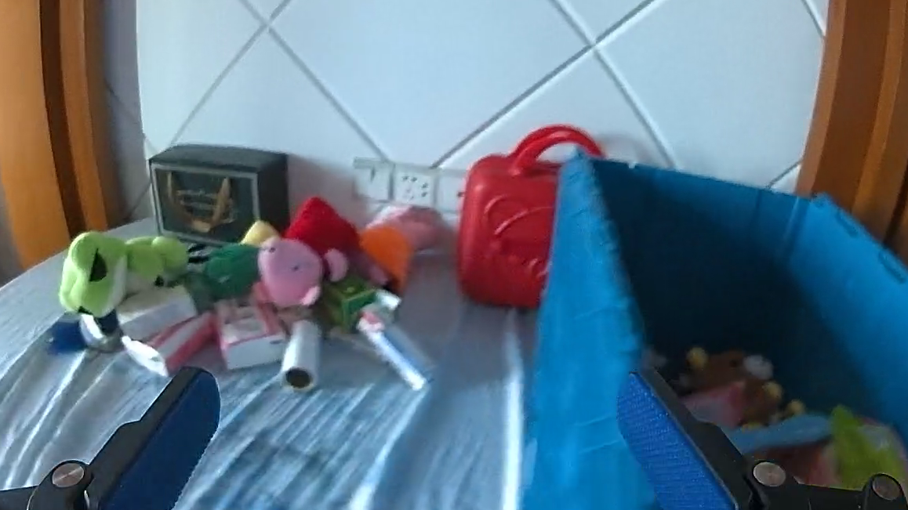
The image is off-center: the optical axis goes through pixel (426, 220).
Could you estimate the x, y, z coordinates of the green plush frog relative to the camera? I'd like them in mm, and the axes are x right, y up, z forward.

[-412, -59, 551]

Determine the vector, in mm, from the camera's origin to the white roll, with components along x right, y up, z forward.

[-150, -168, 591]

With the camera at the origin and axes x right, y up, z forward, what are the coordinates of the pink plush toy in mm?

[-170, -60, 649]

